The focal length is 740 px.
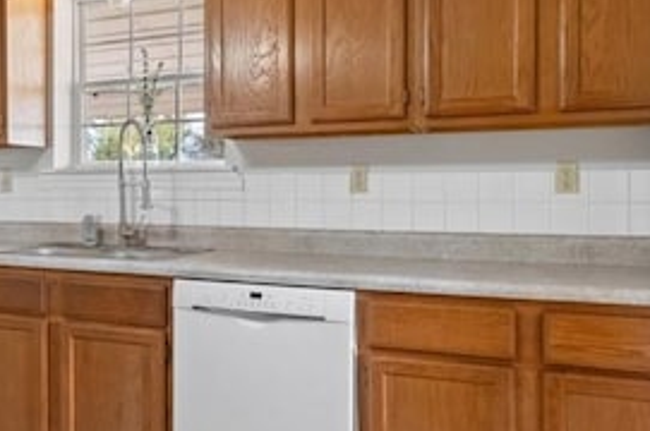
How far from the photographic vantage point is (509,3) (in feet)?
8.27

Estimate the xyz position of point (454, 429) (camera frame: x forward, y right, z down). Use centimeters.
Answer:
(224, 35, 62)

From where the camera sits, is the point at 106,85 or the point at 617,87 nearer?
the point at 617,87

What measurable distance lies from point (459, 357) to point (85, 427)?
136cm

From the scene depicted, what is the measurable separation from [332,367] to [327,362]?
20 mm

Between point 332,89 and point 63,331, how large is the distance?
1.32 meters

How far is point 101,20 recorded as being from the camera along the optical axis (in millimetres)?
3455

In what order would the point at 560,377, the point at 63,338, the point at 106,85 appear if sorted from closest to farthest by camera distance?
1. the point at 560,377
2. the point at 63,338
3. the point at 106,85

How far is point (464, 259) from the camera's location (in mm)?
2827

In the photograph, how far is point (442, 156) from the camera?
2.91m

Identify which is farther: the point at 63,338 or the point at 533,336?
the point at 63,338

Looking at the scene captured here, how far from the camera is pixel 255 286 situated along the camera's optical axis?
239 cm

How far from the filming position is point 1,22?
10.2 feet

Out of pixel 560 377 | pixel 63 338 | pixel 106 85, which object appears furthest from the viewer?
pixel 106 85

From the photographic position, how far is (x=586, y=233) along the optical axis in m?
2.78

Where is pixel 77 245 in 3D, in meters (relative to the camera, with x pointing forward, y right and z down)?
(3.28, -1.15, 0.14)

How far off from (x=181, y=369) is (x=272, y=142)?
3.52 feet

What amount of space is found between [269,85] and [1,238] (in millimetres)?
1709

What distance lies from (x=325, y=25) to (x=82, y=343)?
4.76ft

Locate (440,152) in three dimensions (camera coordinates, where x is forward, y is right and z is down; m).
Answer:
(2.91, 0.41, -0.24)

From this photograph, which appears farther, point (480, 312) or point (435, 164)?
point (435, 164)

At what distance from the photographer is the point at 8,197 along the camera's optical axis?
350cm

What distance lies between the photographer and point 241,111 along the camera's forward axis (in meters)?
2.80
